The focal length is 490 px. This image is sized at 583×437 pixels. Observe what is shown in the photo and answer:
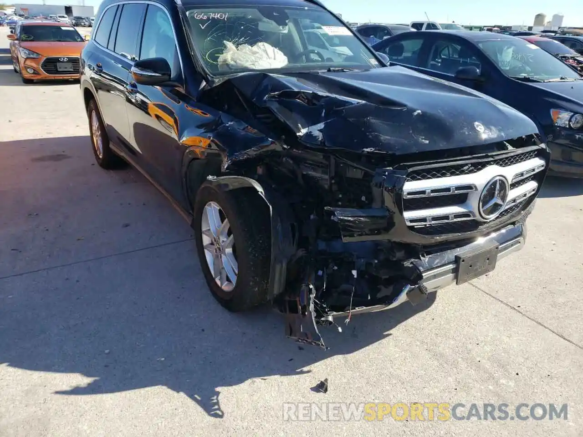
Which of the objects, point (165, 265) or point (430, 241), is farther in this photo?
point (165, 265)

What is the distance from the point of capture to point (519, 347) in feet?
10.1

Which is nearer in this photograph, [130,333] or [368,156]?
[368,156]

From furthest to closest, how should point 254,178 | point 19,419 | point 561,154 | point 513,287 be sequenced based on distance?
point 561,154
point 513,287
point 254,178
point 19,419

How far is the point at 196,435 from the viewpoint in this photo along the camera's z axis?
2361 mm

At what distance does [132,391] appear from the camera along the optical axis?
2625mm

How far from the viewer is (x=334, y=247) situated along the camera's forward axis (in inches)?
105

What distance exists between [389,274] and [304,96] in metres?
1.12

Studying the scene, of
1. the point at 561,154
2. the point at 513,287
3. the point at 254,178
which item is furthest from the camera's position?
the point at 561,154

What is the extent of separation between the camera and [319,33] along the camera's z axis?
14.2 feet

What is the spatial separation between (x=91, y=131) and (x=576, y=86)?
20.7 feet

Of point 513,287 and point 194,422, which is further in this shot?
point 513,287

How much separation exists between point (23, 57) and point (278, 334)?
13.1m

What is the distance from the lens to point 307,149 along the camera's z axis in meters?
2.72

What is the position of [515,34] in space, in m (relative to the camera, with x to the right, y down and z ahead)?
(8.36, -6.88, 18.36)

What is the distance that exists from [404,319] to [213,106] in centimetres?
192

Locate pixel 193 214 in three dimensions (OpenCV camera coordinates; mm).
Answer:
(-688, -30, 3459)

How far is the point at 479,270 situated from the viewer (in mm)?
2865

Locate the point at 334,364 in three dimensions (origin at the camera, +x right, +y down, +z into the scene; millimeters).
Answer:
(250, 861, 2891)

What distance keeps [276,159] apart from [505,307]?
1964mm

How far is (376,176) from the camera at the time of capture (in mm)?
2508

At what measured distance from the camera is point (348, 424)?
97.4 inches

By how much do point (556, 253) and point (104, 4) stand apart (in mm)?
5477
